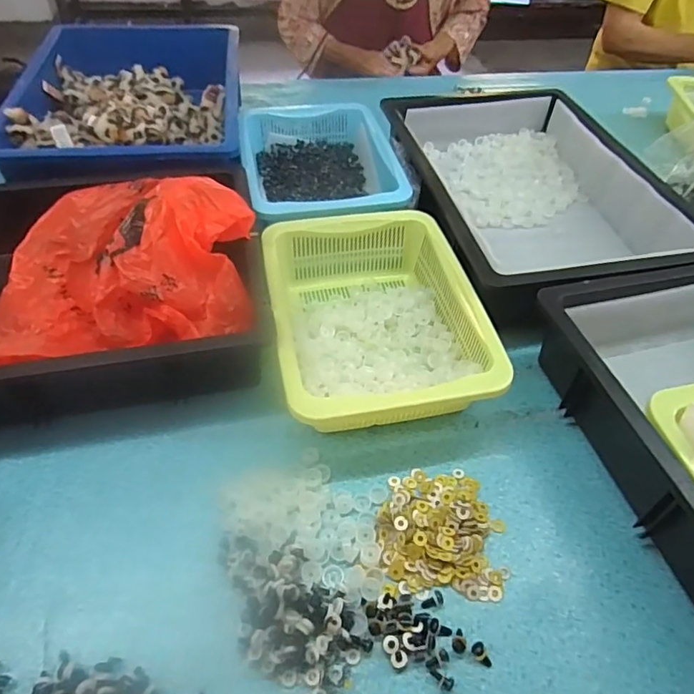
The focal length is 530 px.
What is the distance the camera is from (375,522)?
1.487 feet

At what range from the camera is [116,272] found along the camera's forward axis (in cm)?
54.0

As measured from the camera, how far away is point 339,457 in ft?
1.643

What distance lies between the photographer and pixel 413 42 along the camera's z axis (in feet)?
4.404

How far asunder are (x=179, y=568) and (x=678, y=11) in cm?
167.9

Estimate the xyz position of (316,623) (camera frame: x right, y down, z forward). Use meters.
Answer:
(-0.022, 0.202, 0.391)

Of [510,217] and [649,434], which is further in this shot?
[510,217]

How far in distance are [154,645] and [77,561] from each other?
0.098m

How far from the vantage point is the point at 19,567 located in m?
0.424

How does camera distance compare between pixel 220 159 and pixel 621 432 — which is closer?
pixel 621 432

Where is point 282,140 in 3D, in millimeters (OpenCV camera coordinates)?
(-104, -334, 861)

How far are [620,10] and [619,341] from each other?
1174 mm

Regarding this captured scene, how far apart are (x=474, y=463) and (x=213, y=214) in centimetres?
36.1

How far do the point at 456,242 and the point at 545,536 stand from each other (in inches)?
12.67

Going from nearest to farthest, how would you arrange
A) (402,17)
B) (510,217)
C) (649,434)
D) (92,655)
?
(92,655), (649,434), (510,217), (402,17)

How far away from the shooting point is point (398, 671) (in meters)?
0.385

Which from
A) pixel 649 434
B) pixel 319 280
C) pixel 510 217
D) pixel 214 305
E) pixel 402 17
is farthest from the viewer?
pixel 402 17

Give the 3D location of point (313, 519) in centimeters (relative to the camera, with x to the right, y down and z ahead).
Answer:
(-2.8, 14.5, 45.0)

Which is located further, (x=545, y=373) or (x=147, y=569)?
(x=545, y=373)

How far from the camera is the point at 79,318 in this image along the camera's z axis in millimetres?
532

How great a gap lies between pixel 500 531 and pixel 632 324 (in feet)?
0.888

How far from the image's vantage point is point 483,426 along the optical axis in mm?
531

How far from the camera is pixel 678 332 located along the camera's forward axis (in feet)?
1.974
